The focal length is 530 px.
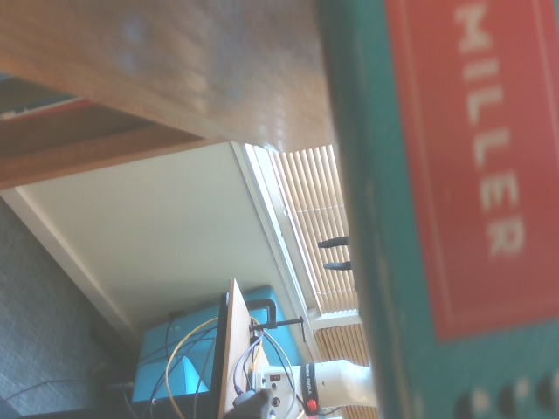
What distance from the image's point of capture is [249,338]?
152.6 cm
